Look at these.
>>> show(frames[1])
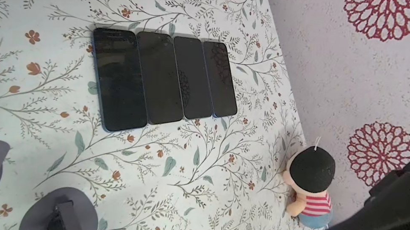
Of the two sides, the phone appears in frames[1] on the left.
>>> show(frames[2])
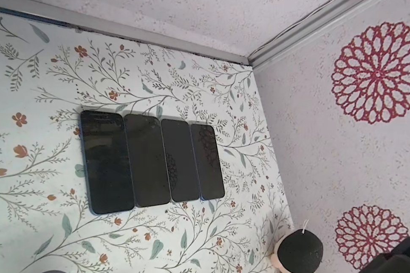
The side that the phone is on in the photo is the left.
